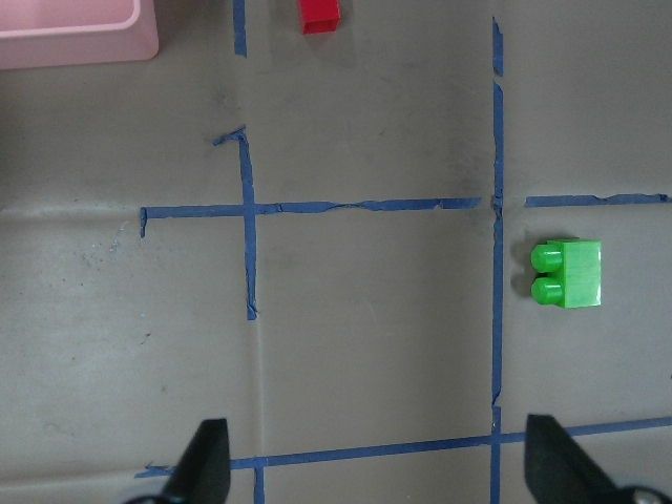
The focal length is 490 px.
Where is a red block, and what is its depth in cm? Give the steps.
Location: (320, 16)
Edges: (300, 17), (340, 17)
Size in the image = 340 - 300 = 40 px
Real size: about 3.3 cm
Depth = focal length * real size / size in the image = 490 * 3.3 / 40 = 40.4 cm
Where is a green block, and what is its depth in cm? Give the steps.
Location: (567, 273)
Edges: (565, 239), (565, 308)
Size in the image = 308 - 239 = 69 px
Real size: about 6.4 cm
Depth = focal length * real size / size in the image = 490 * 6.4 / 69 = 45.4 cm
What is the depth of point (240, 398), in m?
0.46
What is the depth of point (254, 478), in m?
0.47
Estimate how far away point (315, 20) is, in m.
0.40
